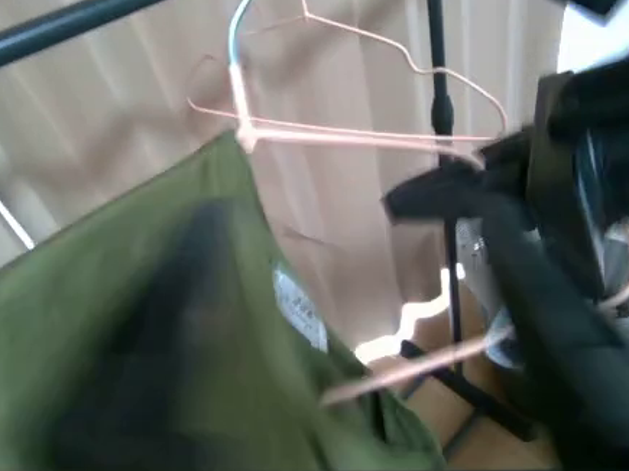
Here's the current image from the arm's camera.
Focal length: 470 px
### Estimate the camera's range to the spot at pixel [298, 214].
888 millimeters

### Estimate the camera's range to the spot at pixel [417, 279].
1245 millimeters

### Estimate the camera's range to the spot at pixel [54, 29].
314 millimeters

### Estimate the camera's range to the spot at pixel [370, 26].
801 millimeters

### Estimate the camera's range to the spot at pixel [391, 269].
1152 millimeters

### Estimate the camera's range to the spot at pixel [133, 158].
663 millimeters

